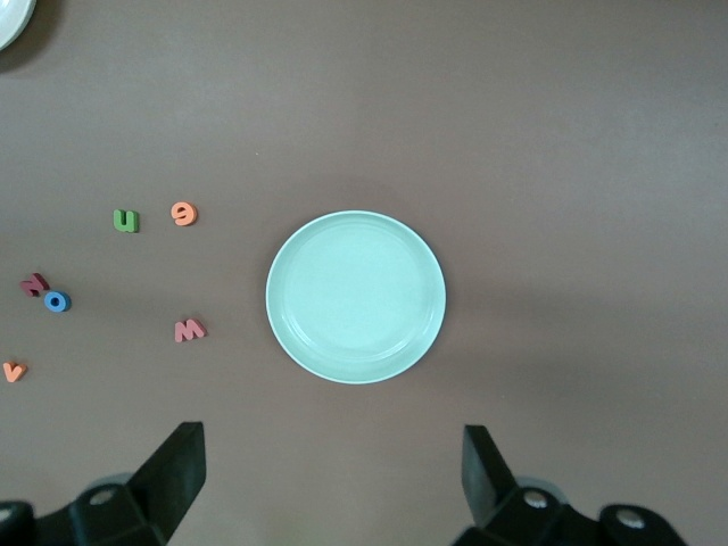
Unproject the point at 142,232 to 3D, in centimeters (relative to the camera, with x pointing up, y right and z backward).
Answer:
(4.9, -25.8, -50.3)

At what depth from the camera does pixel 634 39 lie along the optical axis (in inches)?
17.49

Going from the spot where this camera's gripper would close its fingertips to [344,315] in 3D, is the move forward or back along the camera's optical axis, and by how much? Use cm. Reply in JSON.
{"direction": "forward", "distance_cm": 34.8}

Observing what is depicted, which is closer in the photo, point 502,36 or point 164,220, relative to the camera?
point 502,36

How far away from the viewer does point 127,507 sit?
104 millimetres

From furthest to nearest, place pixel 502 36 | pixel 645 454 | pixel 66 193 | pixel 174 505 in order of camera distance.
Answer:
pixel 645 454 → pixel 66 193 → pixel 502 36 → pixel 174 505

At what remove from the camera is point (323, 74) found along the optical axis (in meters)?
0.46

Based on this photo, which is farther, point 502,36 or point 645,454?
point 645,454

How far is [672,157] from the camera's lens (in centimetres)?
46.8

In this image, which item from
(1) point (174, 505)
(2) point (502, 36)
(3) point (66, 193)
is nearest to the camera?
(1) point (174, 505)

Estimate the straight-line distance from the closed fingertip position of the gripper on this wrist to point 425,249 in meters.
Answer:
0.33

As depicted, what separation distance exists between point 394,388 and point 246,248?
0.24m

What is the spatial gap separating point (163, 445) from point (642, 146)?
0.52 m

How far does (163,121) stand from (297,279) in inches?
8.87

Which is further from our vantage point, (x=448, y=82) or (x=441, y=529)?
(x=441, y=529)

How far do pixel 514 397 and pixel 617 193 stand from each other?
261 millimetres

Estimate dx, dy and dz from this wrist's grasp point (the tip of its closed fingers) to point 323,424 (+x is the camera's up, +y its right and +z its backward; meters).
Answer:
(-0.128, -0.043, -0.385)

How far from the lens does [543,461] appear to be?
550 mm

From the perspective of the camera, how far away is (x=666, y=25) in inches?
17.36

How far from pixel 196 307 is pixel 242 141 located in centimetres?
20.1

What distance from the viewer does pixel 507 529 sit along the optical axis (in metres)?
0.09

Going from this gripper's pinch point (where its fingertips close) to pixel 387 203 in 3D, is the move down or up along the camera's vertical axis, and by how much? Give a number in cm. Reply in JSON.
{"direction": "up", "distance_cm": 13.9}

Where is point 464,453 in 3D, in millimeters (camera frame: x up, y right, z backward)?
(-59, 32, -145)

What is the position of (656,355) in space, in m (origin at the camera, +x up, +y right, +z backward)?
(-0.095, 0.343, -0.516)

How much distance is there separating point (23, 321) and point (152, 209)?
22.3 centimetres

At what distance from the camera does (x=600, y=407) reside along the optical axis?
532 millimetres

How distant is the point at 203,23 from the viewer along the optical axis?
0.45 meters
